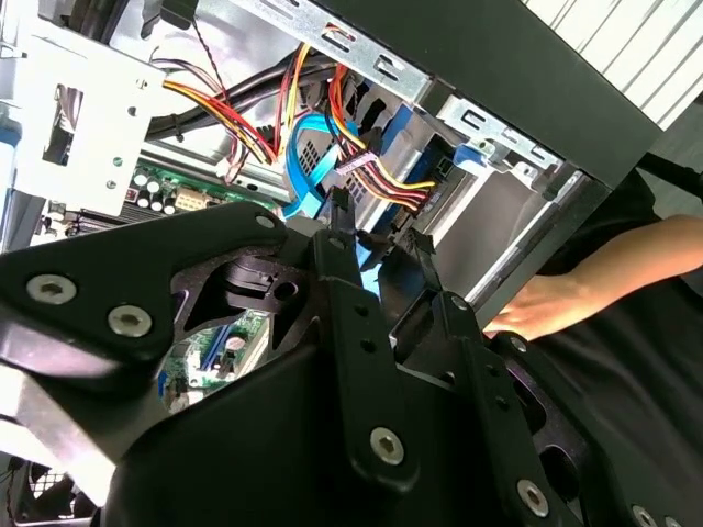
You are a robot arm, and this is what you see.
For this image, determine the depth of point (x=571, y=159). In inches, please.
Relative to the camera, point (x=571, y=159) sits at a depth of 8.3 inches.
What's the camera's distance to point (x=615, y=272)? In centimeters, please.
From the lens, point (x=615, y=272) is about 56.3 centimeters away.
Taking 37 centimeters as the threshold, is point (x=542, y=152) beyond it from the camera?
no
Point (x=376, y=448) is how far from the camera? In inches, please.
The range from the camera to point (x=376, y=448) is 2.5 inches.
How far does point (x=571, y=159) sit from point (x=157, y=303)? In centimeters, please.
distance from point (x=157, y=303) to point (x=571, y=159) is roughly 20.6 centimeters
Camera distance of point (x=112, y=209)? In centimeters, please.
From the lens, point (x=112, y=209) is about 16.7 centimeters away.
